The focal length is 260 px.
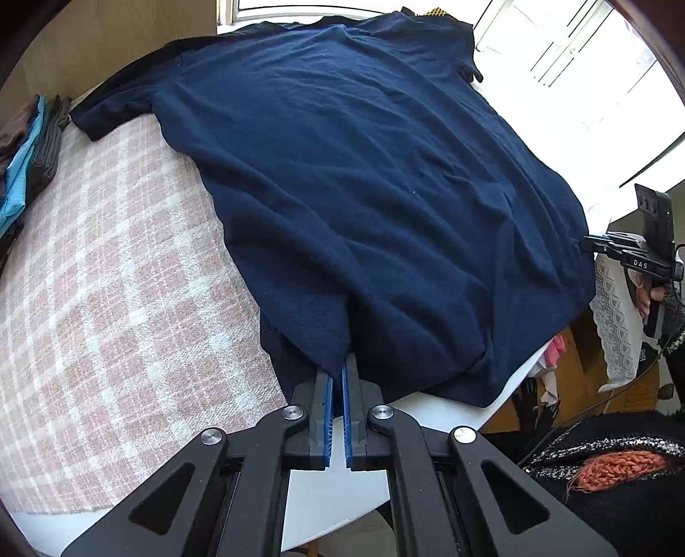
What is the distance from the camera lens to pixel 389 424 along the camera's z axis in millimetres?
73

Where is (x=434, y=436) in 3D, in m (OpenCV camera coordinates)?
(0.030, 0.046, 0.069)

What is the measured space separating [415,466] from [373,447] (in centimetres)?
1.6

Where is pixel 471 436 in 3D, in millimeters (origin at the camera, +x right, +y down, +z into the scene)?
(40, 45, 63)

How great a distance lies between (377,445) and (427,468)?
19 mm

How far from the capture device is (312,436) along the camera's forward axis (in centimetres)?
7.2

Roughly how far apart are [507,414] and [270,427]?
84.4 cm

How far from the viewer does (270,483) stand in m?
0.048

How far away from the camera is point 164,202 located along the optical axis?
0.756 feet

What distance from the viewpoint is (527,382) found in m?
0.664

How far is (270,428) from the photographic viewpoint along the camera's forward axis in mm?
70

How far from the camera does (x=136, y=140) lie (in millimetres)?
247

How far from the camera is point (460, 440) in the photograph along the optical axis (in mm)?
63

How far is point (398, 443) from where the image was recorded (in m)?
0.065

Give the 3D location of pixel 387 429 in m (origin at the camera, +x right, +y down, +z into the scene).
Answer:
(0.015, 0.043, 0.072)

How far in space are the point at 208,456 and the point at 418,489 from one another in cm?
5.5
